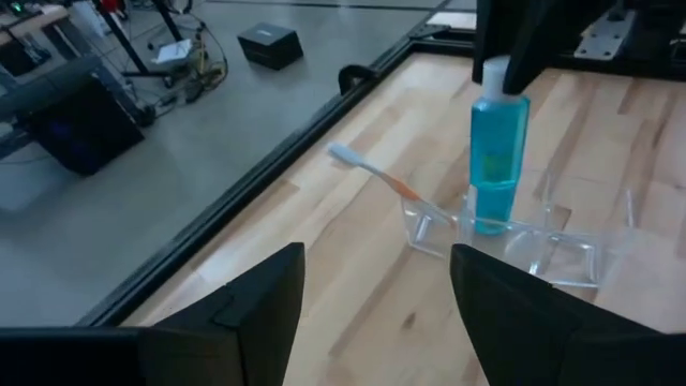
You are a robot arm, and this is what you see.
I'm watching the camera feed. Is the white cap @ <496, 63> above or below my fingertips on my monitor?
above
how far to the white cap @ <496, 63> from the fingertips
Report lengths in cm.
15.7
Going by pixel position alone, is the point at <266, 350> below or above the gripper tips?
below
